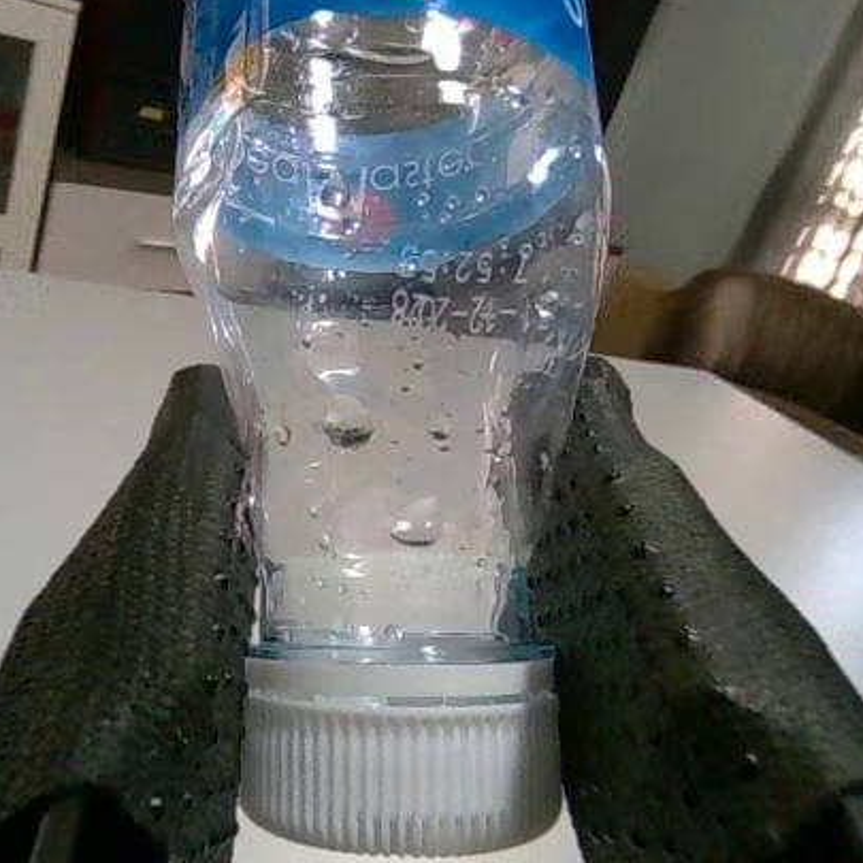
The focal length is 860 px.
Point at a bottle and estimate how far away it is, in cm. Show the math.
Location: (391, 190)
Edges: (220, 347), (587, 347)
Size in the image = 587 - 220 = 367 px
Actual size ≈ 3.7 cm
Distance = focal length * actual size / size in the image = 860 * 3.7 / 367 = 8.7 cm
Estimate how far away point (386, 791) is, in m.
0.066
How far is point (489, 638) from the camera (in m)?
0.074
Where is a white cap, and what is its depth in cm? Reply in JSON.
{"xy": [371, 757], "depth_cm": 6.6}
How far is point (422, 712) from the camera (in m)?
0.066
